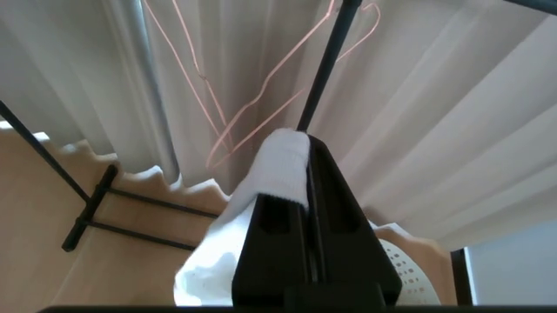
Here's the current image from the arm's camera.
Pixel (338, 69) is how far from the camera, in inches? A rough figure will do. About 29 in.
If you measured from the camera, how much farther would pixel (73, 120) be than pixel (376, 168), in inches? A rough figure will do. About 9 in.
Of pixel (415, 267) and pixel (535, 125), which one is farther from the camera? Pixel (415, 267).
